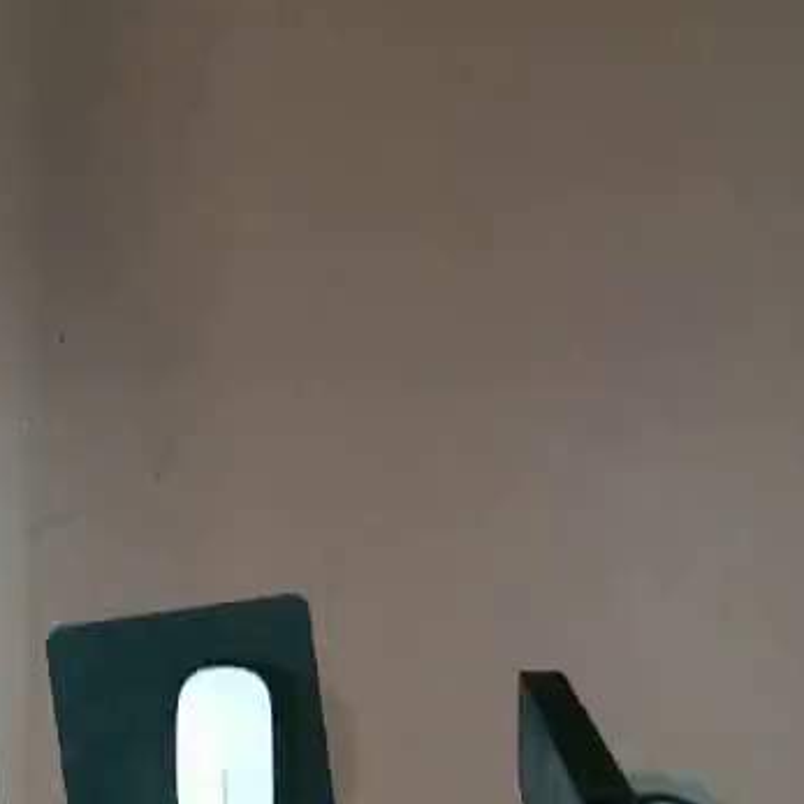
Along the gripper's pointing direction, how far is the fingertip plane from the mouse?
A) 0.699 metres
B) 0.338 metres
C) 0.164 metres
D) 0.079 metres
B)

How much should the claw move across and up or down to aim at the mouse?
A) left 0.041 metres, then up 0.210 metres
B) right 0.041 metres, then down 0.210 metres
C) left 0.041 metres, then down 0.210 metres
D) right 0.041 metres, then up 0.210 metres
C)

